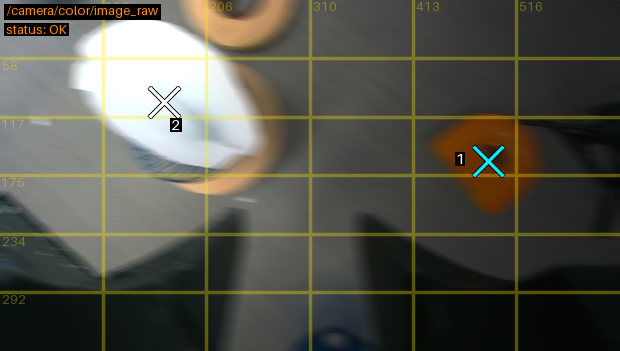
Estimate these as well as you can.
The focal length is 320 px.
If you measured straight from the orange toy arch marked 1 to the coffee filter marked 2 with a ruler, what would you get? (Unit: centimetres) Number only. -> 30.7
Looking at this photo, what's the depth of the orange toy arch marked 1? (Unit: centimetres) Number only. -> 32.5
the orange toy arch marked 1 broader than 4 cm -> yes
